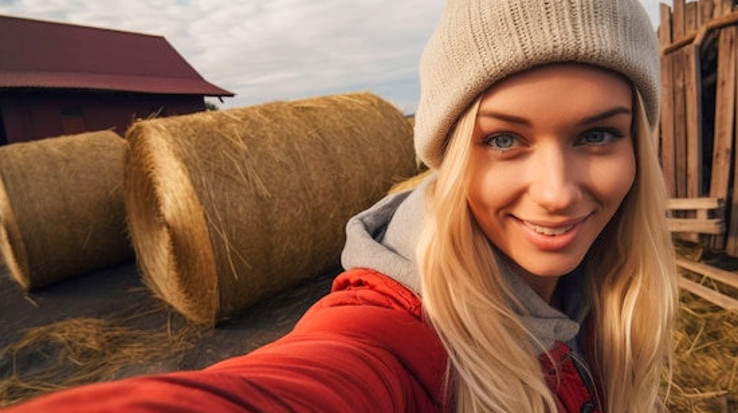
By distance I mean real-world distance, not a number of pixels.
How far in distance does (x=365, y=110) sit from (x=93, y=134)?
405 centimetres

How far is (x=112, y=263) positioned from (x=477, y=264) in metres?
6.18

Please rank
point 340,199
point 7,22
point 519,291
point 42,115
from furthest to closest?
point 7,22, point 42,115, point 340,199, point 519,291

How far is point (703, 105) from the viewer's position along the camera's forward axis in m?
4.39

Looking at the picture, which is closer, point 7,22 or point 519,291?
point 519,291

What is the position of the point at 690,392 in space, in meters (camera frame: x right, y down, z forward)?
(1.87, 1.08, 2.43)

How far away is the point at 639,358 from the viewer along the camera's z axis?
133cm

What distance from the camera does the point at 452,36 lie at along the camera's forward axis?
1100mm

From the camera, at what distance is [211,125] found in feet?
11.9

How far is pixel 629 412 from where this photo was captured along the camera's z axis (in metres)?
1.30

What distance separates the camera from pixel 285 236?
3749mm

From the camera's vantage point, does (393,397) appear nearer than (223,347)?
Yes

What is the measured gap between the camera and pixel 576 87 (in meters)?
0.97

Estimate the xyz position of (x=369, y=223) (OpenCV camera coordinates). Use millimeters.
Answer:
(3, 55, 1384)

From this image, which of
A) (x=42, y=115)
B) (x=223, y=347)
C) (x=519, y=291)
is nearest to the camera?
(x=519, y=291)

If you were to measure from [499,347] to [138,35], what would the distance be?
2317 centimetres

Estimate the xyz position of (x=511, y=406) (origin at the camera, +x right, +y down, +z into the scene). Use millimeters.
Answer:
(348, 488, 1022)

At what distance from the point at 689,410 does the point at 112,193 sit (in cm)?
621

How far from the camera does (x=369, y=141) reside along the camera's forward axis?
457cm

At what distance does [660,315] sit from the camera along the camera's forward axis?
1.30m

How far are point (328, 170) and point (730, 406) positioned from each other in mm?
3307

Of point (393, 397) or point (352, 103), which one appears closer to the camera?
point (393, 397)

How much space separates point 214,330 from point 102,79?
16.1 metres
